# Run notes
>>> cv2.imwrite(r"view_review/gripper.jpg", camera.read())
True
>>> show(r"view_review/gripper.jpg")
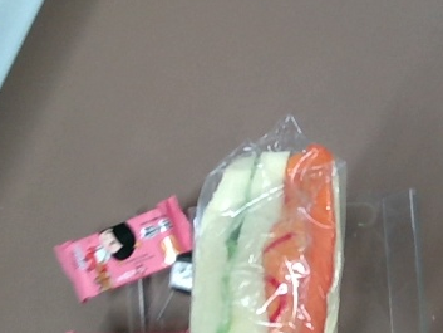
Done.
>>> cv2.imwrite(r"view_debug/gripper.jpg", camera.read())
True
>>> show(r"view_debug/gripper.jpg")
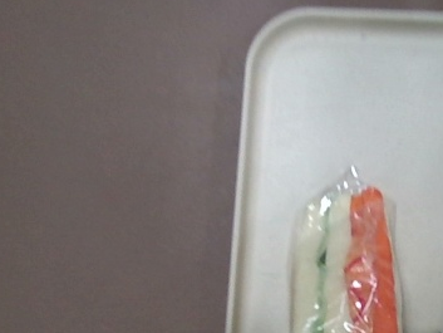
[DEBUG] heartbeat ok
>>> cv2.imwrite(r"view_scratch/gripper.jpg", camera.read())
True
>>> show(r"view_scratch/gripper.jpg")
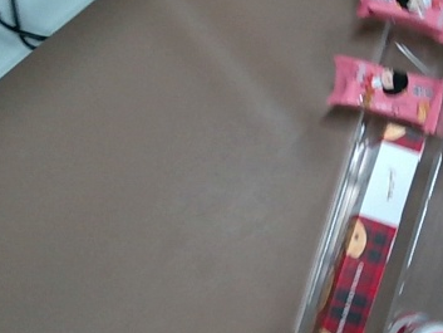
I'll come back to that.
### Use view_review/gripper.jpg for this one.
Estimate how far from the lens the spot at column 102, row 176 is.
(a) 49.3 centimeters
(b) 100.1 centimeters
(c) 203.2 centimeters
(a)

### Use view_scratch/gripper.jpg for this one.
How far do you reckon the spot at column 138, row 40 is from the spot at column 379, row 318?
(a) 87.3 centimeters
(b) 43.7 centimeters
(b)

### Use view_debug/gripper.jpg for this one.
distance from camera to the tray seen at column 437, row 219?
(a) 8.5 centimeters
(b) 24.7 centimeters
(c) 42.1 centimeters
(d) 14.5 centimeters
(b)

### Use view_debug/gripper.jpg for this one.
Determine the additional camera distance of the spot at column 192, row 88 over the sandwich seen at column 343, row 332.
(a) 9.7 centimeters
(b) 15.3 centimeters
(a)

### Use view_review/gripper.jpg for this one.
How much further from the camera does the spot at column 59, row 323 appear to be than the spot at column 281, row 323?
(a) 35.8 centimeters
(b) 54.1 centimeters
(a)

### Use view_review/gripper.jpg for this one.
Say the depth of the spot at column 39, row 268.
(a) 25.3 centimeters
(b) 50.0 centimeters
(b)

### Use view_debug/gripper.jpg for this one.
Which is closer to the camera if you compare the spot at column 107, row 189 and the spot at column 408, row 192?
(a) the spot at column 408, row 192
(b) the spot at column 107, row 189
(a)

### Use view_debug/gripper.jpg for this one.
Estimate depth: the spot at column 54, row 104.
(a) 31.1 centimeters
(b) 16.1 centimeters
(a)

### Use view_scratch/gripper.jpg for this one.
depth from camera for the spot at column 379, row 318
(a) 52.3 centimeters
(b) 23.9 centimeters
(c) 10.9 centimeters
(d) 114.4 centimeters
(a)

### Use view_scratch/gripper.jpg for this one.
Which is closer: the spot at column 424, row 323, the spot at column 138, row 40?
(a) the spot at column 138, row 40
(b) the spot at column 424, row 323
(b)

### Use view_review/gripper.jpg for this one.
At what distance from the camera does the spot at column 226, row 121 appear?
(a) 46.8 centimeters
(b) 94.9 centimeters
(a)

